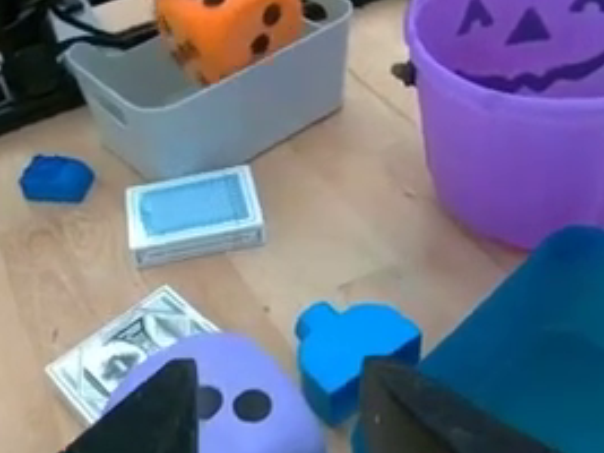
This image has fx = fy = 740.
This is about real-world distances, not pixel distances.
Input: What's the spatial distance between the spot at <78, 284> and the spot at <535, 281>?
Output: ~11.2 inches
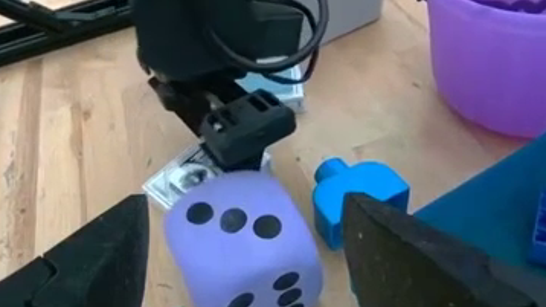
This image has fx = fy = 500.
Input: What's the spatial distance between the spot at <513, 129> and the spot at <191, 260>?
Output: ~10.6 inches
